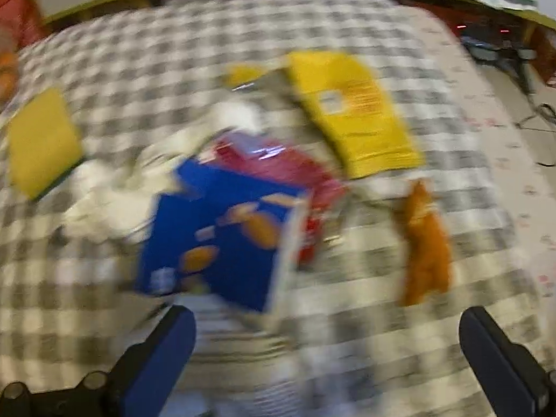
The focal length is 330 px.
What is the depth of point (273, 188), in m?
0.14
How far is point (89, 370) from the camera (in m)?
0.14
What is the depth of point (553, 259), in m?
0.21
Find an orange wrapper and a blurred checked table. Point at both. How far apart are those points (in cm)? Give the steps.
Orange wrapper: at (423, 247), depth ~ 18.1 cm
Blurred checked table: at (71, 366), depth ~ 13.6 cm
Offset across the image ~ 21.5 cm
Depth offset = 18.1 - 13.6 = 4.5 cm
Distance = sqrt(offset across the image**2 + depth offset**2) = sqrt(21.5**2 + 4.5**2) = 22.0 cm
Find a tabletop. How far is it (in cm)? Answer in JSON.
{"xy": [71, 312], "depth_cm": 15.0}
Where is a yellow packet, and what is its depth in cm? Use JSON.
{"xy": [356, 107], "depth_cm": 22.2}
